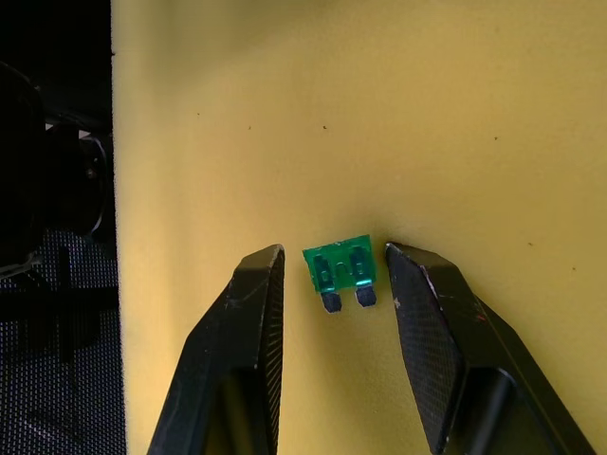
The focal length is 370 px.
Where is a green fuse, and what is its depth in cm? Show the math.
Location: (340, 264)
Endpoints: (313, 283), (375, 268)
Size in pixels = sqrt((375 - 313)^2 + (283 - 268)^2) = 64 px
Physical size ≈ 1.6 cm
Distance = focal length * physical size / size in pixels = 370 * 1.6 / 64 = 9.2 cm
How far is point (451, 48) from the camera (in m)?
0.085
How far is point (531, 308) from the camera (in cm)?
7.3
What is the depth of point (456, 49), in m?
0.084
